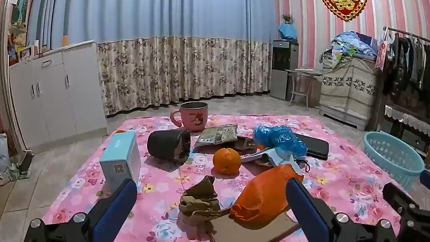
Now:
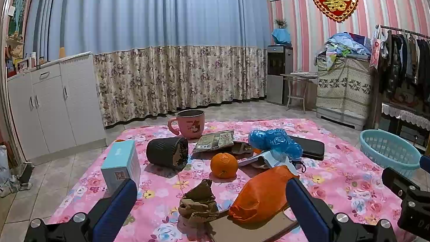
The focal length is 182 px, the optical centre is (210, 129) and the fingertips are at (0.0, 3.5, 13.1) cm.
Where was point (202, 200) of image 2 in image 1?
[204, 197]
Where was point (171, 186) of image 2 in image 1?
[171, 180]
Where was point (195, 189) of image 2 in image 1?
[197, 186]
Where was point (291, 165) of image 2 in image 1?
[295, 164]
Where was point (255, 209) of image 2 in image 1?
[258, 209]
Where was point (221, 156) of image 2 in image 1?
[224, 152]
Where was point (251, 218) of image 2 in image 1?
[254, 218]
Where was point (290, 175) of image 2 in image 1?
[294, 174]
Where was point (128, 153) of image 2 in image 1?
[127, 145]
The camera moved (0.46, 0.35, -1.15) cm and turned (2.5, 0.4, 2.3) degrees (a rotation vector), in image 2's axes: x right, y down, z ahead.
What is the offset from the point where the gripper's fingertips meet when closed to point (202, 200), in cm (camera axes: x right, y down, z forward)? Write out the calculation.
Same point in image 1: (204, 197)
Lens distortion: small
Without the rotation = (204, 197) rotated by (-2.5, -0.4, -2.3) degrees = (206, 206)
Disparity in y = 206 - 200 = 6 px, too small to triangulate
Estimated depth ~ 24.3 cm
Right of the camera ~ -1.1 cm
Down from the camera ~ 10.0 cm
From the fingertips = (right, down, depth) - fingertips = (-1.1, 10.0, 24.3) - (0.0, 3.5, 13.1) = (-1.1, 6.5, 11.2) cm
Would the fingertips close on that exact spot? no
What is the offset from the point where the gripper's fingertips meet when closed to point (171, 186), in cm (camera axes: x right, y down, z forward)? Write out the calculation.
Same point in image 1: (171, 180)
Lens distortion: small
Without the rotation = (171, 180) rotated by (-2.5, -0.4, -2.3) degrees = (171, 190)
Disparity in y = 190 - 186 = 4 px, too small to triangulate
Estimated depth ~ 31.6 cm
Right of the camera ~ -7.1 cm
Down from the camera ~ 10.4 cm
From the fingertips = (right, down, depth) - fingertips = (-7.1, 10.4, 31.6) - (0.0, 3.5, 13.1) = (-7.1, 6.9, 18.5) cm
Would the fingertips close on that exact spot? no
